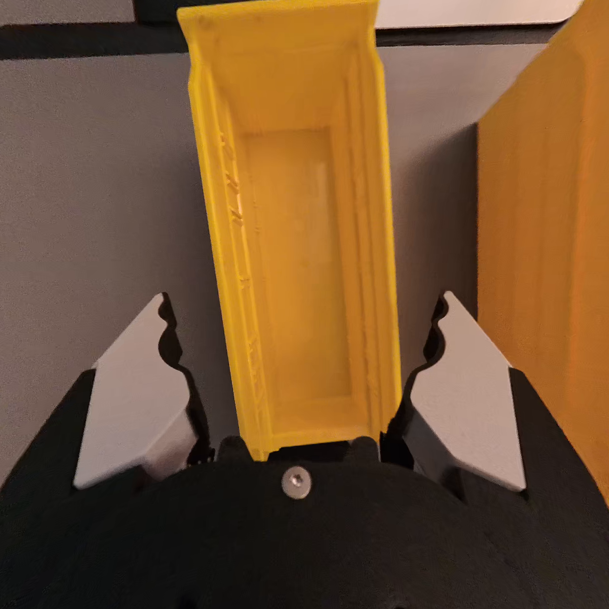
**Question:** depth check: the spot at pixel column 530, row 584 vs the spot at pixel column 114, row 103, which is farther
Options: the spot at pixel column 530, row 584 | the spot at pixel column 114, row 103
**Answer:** the spot at pixel column 114, row 103

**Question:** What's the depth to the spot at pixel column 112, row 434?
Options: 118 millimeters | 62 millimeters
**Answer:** 62 millimeters

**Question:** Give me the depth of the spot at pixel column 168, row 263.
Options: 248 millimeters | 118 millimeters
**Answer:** 248 millimeters

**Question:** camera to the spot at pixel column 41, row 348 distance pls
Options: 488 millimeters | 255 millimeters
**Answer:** 255 millimeters

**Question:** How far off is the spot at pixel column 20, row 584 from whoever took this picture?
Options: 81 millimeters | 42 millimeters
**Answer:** 42 millimeters

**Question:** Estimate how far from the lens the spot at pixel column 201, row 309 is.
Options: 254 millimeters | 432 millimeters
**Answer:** 254 millimeters

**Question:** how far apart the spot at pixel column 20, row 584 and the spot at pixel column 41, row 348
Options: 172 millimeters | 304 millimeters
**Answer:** 304 millimeters

